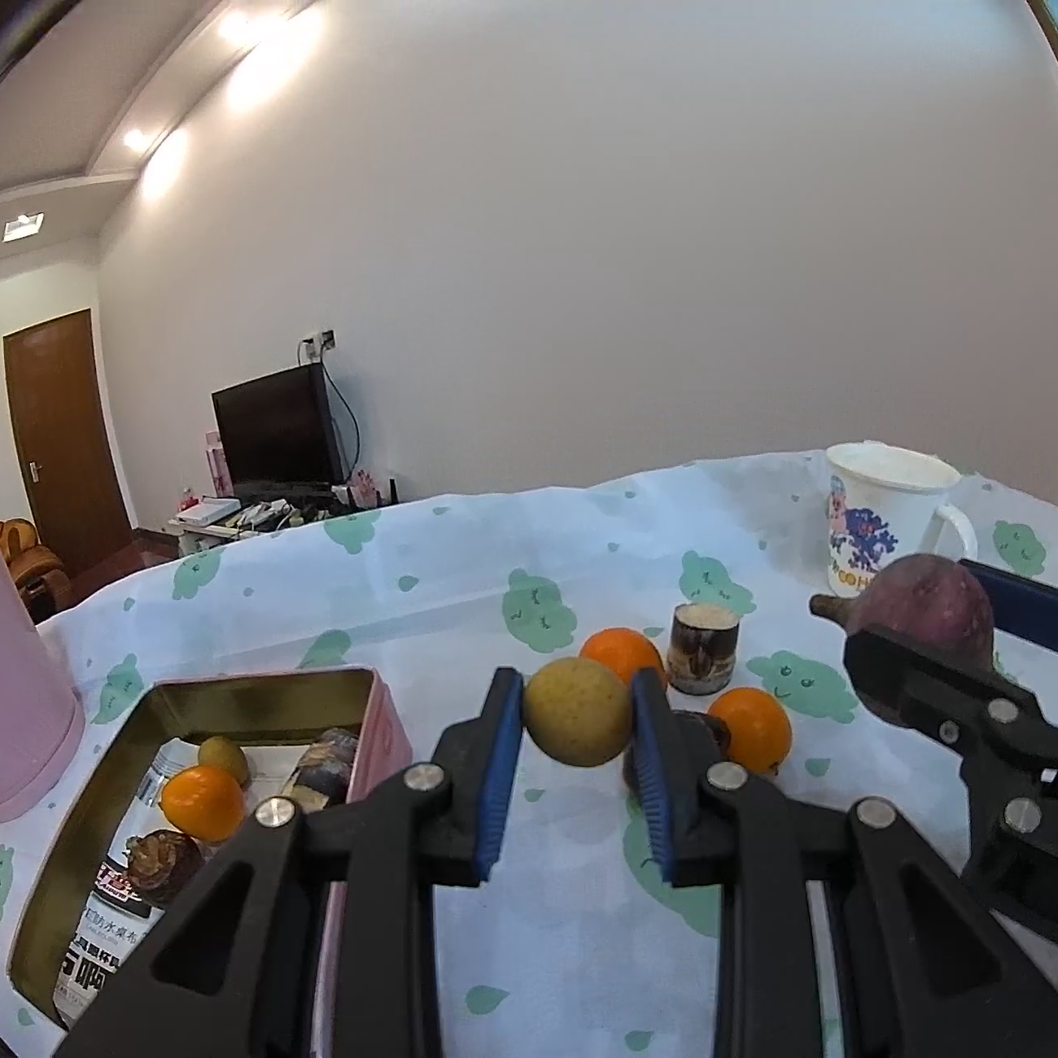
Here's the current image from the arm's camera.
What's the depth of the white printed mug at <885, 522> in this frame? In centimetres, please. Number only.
26.2
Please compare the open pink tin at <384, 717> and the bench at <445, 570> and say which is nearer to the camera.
open pink tin
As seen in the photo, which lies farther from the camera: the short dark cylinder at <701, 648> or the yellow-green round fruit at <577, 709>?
short dark cylinder
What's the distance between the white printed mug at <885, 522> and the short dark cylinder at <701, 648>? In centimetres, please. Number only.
14.7
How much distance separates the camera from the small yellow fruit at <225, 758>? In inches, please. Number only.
7.0
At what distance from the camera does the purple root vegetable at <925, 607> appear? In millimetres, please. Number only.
103
